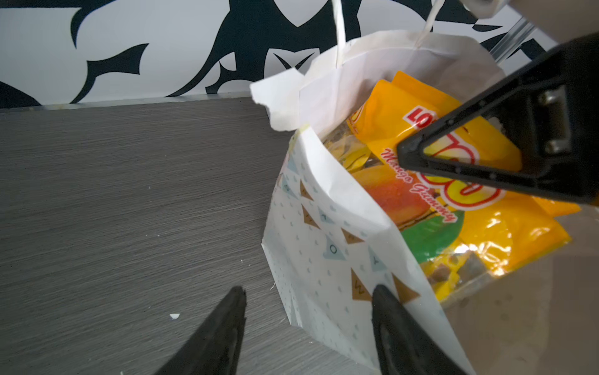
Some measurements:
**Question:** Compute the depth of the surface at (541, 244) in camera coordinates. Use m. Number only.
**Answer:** 0.111

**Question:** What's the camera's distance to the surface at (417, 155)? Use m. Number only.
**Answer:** 0.131

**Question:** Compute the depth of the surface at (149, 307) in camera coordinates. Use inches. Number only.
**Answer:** 10.3

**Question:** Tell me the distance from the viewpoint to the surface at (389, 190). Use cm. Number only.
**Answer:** 14.0

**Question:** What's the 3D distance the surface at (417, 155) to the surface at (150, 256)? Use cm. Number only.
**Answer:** 33.8

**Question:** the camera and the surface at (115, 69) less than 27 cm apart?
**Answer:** No

